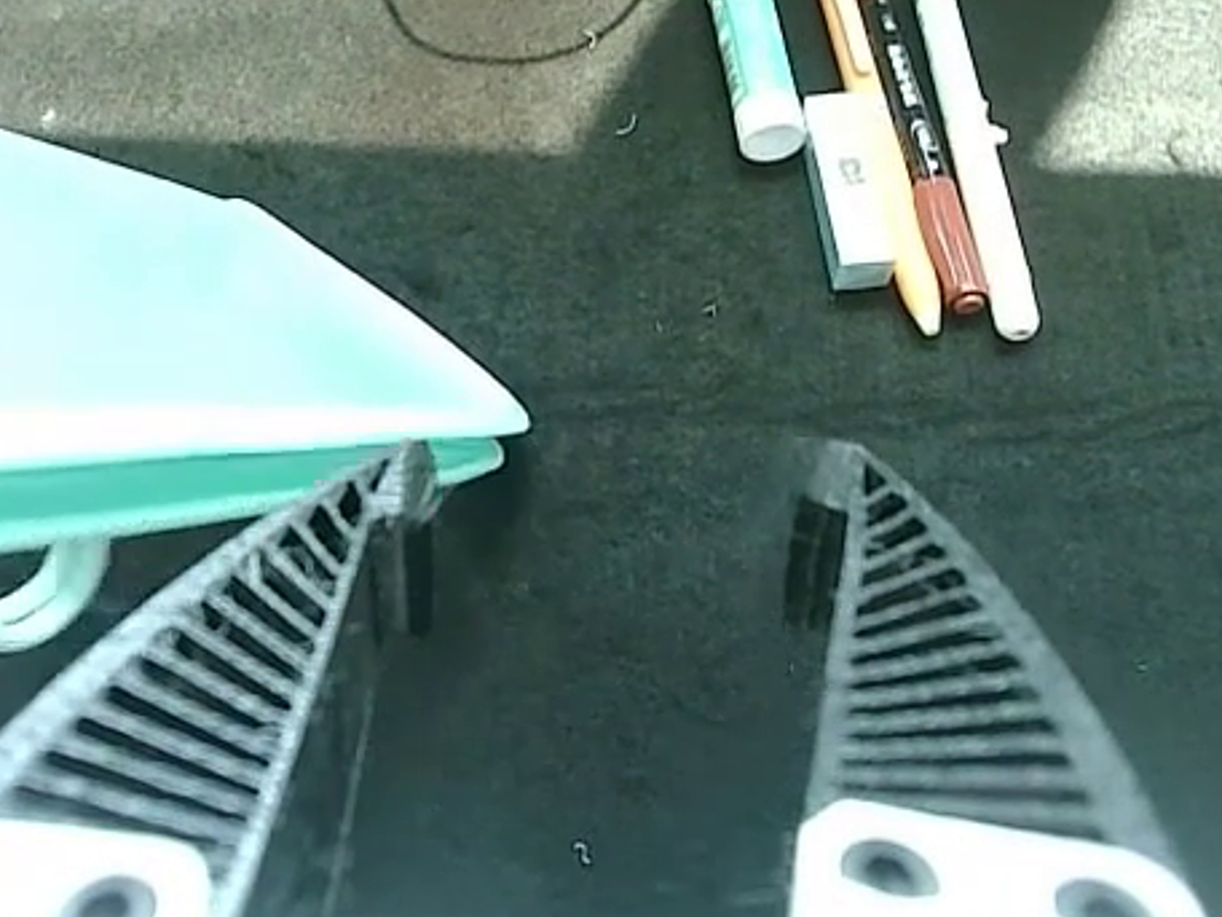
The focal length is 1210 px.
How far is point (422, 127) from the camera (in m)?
0.398
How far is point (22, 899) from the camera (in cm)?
7.3
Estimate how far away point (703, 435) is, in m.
0.337
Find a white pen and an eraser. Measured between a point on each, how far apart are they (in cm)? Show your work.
White pen: pixel (971, 132), depth ≈ 35.2 cm
Eraser: pixel (840, 119), depth ≈ 36.0 cm
Offset in the image plane ≈ 3.6 cm
Depth offset = 36.0 − 35.2 = 0.8 cm
Straight-line distance = √(offset in the image plane² + depth offset²) = √(3.6² + 0.8²) = 3.7 cm
